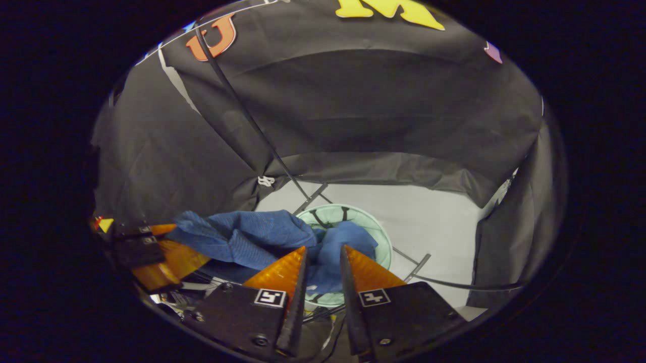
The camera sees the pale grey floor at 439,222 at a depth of 67.6 centimeters.
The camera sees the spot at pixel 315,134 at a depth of 76.3 centimeters.
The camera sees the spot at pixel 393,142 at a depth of 70.6 centimeters.
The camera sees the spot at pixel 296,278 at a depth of 8.9 centimeters.
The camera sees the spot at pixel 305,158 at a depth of 90.5 centimeters.
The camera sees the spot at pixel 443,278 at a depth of 47.7 centimeters.
